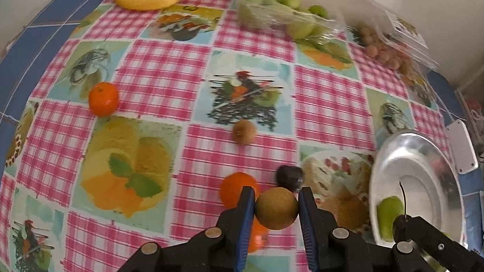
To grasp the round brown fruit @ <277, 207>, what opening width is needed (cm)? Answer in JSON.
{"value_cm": 2.4}

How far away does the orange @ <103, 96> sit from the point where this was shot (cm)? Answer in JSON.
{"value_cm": 16.8}

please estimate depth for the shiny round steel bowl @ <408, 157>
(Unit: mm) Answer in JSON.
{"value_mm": 281}

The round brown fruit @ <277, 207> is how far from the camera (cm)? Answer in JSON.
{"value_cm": 10.8}

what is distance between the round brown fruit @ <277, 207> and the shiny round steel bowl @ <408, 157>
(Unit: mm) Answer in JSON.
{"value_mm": 269}

